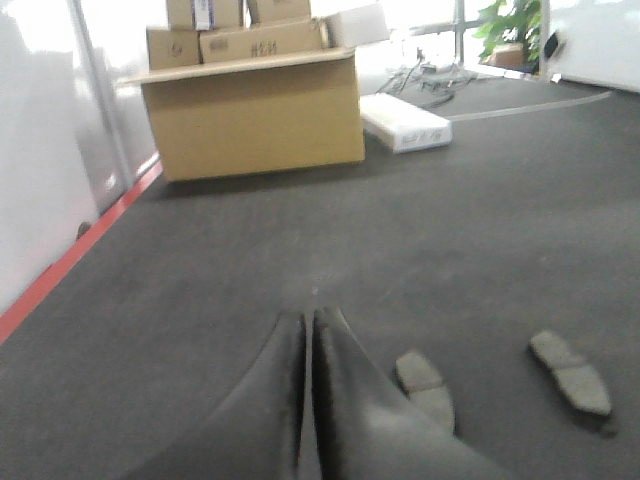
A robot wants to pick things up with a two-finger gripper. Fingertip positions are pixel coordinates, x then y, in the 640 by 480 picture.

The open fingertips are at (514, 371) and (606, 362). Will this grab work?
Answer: Yes

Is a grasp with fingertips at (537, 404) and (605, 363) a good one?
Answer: Yes

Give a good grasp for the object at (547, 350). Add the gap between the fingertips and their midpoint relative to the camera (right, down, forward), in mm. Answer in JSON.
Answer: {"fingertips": [[537, 381], [602, 374]], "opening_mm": 53, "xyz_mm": [218, 133, 414]}

